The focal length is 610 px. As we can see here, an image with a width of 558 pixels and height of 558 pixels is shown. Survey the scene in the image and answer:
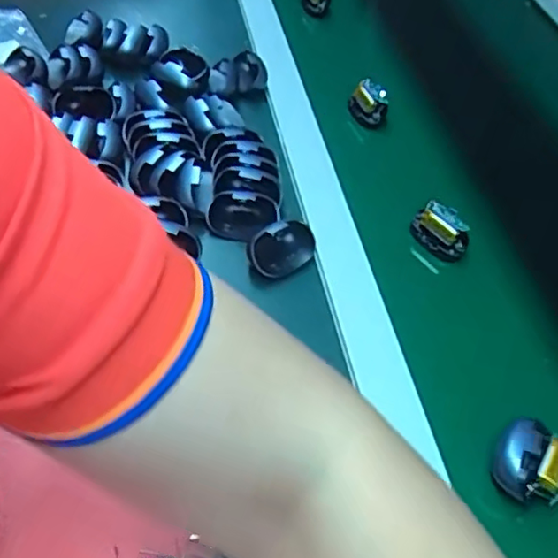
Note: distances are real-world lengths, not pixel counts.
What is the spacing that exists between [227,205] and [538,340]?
23.67 inches

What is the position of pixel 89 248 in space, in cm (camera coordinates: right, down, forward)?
(-5.9, -0.9, 19.1)

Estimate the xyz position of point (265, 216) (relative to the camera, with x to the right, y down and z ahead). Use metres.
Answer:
(-0.011, -0.052, 0.508)

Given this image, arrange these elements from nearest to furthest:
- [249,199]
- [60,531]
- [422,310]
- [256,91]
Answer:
1. [60,531]
2. [249,199]
3. [256,91]
4. [422,310]

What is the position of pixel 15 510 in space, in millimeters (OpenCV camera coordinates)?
(-139, 122, 326)

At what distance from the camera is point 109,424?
0.673 ft

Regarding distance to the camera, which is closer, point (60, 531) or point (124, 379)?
point (124, 379)

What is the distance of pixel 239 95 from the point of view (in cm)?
63.6

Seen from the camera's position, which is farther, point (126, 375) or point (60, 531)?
point (60, 531)

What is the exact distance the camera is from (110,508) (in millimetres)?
334

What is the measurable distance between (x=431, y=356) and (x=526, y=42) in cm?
54.3

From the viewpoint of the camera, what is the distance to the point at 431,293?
3.164 ft

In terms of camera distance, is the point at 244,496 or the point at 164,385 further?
the point at 244,496

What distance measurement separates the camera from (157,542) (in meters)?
0.329

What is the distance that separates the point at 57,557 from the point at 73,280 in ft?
0.659

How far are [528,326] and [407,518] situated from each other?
768 mm

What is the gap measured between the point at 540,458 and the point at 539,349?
559 mm

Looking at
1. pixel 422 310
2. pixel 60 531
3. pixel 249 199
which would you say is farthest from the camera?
pixel 422 310

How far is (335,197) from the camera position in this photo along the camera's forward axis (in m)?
0.564

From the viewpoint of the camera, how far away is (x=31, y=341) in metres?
0.184

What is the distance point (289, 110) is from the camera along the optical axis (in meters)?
0.642

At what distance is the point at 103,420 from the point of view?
202 mm

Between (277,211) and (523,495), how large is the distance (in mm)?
271
